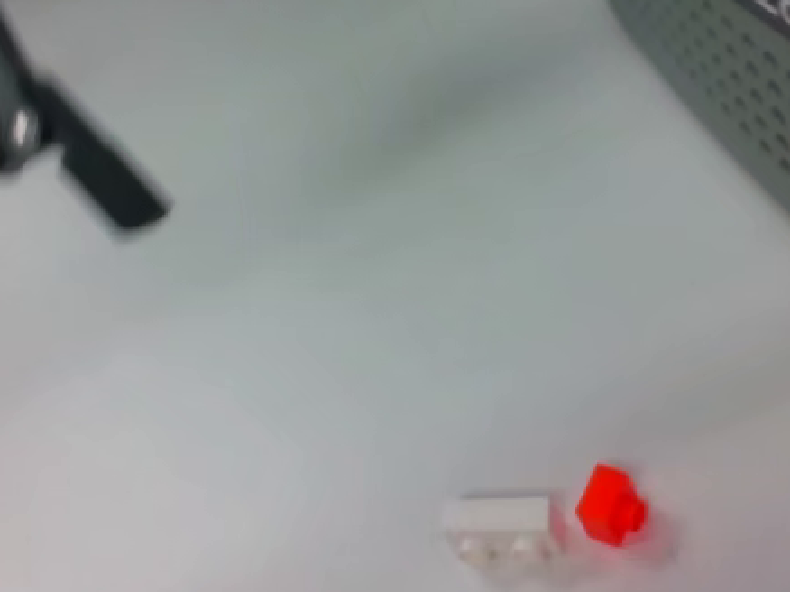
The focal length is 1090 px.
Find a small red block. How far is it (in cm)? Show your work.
Position in the image: (612, 511)
Edges: (599, 541), (628, 475)
Size in pixels = √((628 - 599)² + (541 - 475)²) = 72 px
Actual size ≈ 1.9 cm
Depth = focal length · actual size / size in pixels = 1090 · 1.9 / 72 = 28.8 cm
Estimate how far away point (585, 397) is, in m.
0.333
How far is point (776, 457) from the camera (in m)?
0.298
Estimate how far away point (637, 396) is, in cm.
32.6
